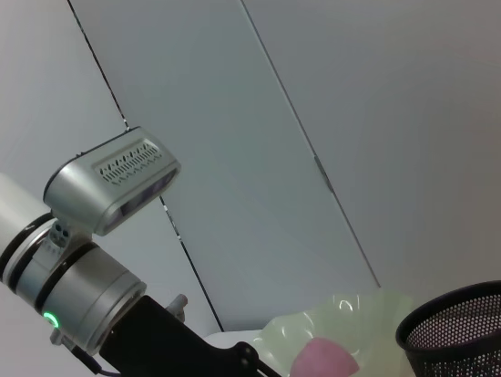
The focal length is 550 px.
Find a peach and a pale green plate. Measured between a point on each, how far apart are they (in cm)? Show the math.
Peach: pixel (325, 361), depth ≈ 50.5 cm
Pale green plate: pixel (373, 313), depth ≈ 58.9 cm
Difference across the image ≈ 7.1 cm
Depth difference = 58.9 − 50.5 = 8.4 cm
Total distance = √(difference across the image² + depth difference²) = √(7.1² + 8.4²) = 11.0 cm
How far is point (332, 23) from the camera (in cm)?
56.7
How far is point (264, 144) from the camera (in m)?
0.714
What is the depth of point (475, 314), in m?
0.345
